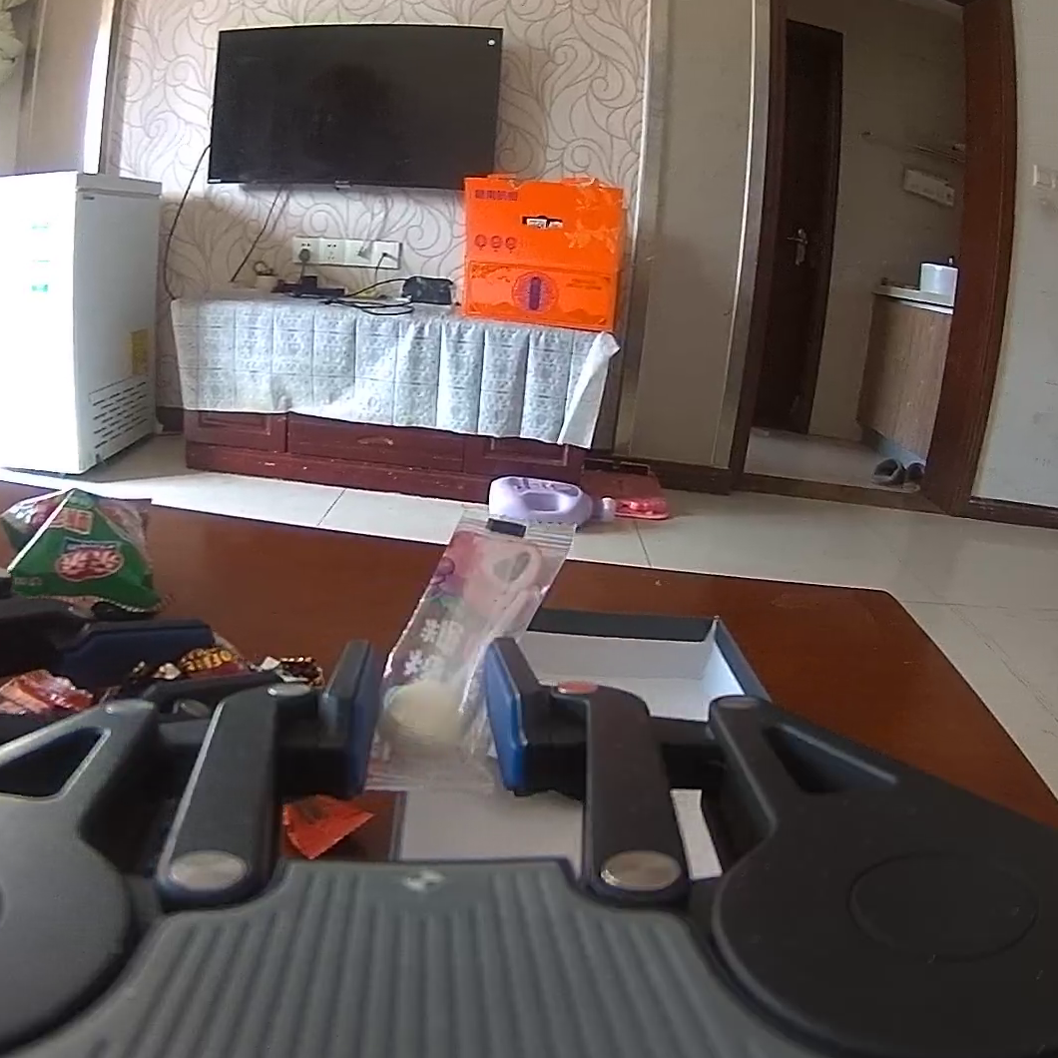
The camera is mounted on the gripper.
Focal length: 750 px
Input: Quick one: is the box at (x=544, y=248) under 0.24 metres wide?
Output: No
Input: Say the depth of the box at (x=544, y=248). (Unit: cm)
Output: 181.5 centimetres
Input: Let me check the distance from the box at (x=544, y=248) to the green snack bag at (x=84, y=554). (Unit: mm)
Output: 1625 millimetres
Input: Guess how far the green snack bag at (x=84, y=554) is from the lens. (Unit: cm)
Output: 40.3 centimetres
